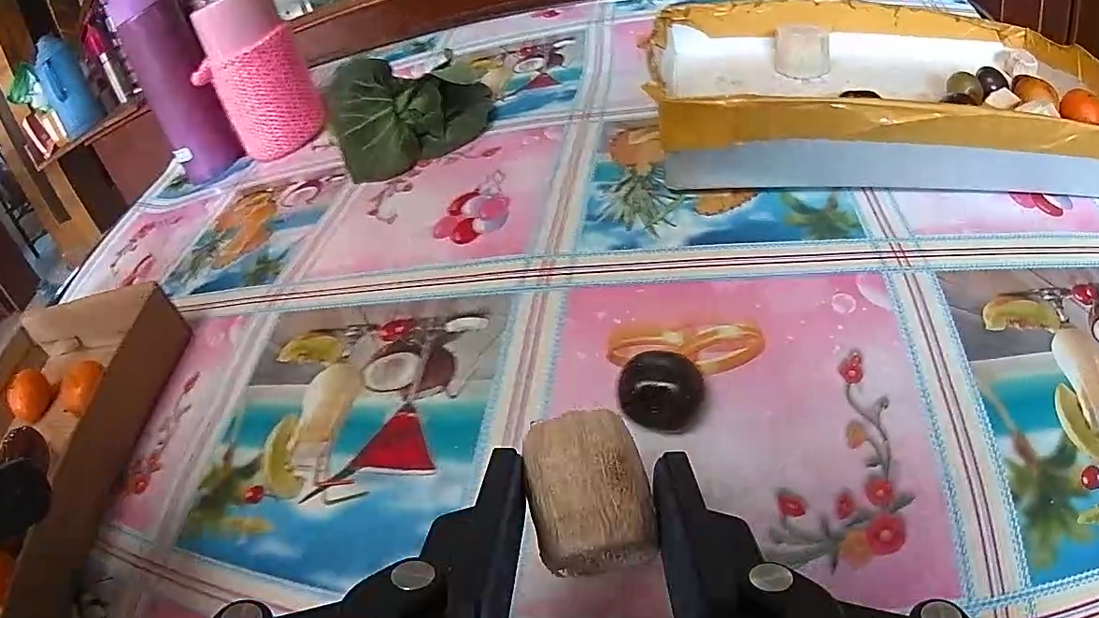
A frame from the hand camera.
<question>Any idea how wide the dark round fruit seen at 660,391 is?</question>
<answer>1.1 inches.</answer>
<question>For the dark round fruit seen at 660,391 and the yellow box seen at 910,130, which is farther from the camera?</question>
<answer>The yellow box.</answer>
